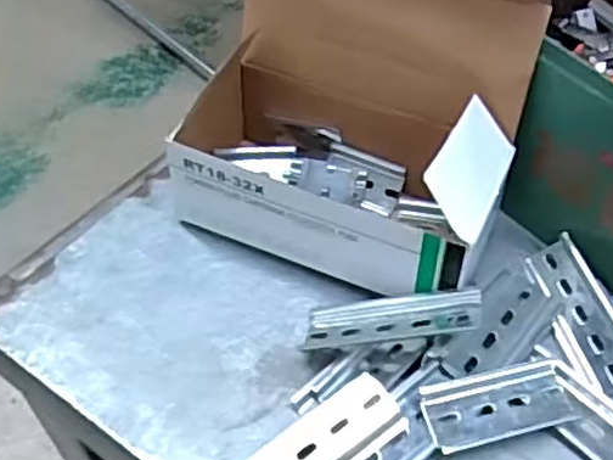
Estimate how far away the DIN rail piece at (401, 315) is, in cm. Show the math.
Opposite edges: (306, 332), (481, 306)
True span ≈ 10.0 cm
Span in the image = √((481 − 306)² + (332 − 306)²) = 177 px
Focal length ≈ 780 px
Depth = focal length × true span ÷ span in the image = 780 × 10.0 ÷ 177 = 44.1 cm
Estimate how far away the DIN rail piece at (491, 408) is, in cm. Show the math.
Opposite edges: (426, 423), (563, 389)
True span ≈ 7.6 cm
Span in the image = √((563 − 426)² + (423 − 389)²) = 141 px
Depth = focal length × true span ÷ span in the image = 780 × 7.6 ÷ 141 = 42.0 cm
